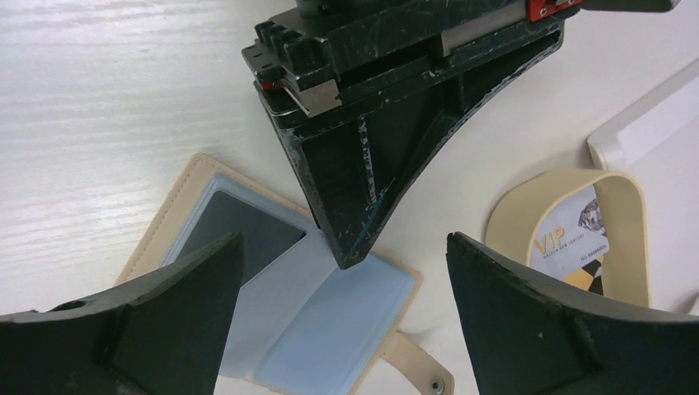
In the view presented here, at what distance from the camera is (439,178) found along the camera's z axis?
0.224 metres

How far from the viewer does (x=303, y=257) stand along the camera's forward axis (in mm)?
196

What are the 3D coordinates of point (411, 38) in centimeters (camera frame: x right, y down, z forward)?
(1.6, -3.9, 8.7)

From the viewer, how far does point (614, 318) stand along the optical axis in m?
0.060

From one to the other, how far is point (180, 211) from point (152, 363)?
105mm

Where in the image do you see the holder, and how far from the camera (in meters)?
[330,322], 0.212 meters

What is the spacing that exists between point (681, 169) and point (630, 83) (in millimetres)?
108

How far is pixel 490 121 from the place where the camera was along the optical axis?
0.228 meters

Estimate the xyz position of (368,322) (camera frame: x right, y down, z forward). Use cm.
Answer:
(1.3, 7.8, 22.2)

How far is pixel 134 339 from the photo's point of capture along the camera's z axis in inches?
2.88

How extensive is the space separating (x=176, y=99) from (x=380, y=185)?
0.106 m

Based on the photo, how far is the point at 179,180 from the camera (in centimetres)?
17.2

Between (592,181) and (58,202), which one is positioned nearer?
(58,202)

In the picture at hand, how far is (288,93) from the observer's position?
100mm

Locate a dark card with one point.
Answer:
(239, 230)

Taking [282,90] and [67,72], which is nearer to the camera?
[282,90]

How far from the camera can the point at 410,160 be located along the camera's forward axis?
0.443ft

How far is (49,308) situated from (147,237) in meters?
0.054

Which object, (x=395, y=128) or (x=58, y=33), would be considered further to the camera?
(x=58, y=33)
